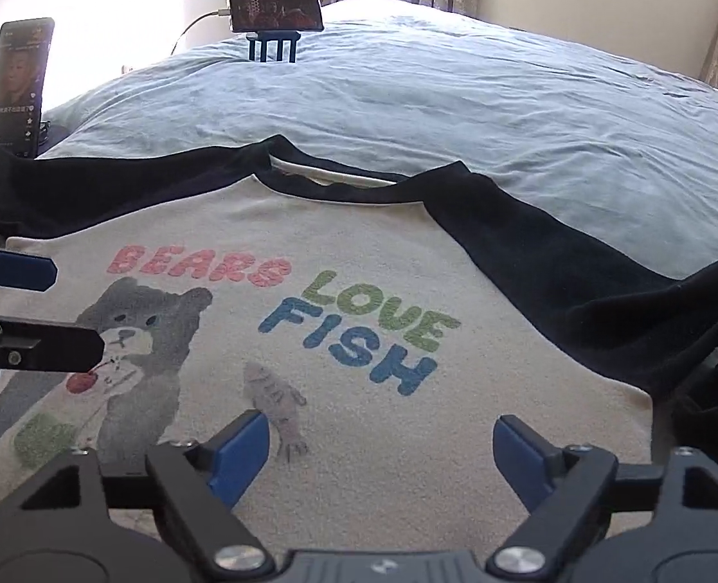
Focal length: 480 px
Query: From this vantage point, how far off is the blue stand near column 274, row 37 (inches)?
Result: 27
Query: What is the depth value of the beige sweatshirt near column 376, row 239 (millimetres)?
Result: 290
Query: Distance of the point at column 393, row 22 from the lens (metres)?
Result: 1.09
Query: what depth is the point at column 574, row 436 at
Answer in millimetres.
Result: 172
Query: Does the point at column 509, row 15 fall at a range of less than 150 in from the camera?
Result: Yes.
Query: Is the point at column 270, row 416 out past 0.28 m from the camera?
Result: No.
